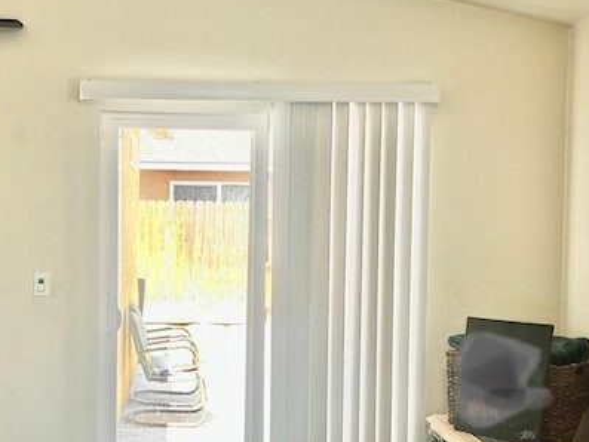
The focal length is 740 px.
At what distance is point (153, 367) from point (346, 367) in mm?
881

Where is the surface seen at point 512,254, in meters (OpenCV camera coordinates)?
(0.97, 0.15, 3.41)

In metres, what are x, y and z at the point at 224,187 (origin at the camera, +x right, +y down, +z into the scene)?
(-0.32, -0.15, 3.35)

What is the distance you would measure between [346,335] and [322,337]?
11 centimetres

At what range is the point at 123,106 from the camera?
324cm

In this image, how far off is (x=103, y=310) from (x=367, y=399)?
125cm

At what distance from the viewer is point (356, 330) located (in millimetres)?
3317

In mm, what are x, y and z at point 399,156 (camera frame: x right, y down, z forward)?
(459, -283, 3326)

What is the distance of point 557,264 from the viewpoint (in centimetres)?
342

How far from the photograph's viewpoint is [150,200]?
3.32 m

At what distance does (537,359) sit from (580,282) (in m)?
0.53

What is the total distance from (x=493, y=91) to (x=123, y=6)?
5.51ft

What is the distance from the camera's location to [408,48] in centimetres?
337

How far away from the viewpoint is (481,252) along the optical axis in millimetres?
3405

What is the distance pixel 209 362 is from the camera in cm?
336

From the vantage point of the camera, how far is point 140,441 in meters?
3.34

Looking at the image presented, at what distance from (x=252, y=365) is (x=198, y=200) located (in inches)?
31.0

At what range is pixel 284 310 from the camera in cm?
330
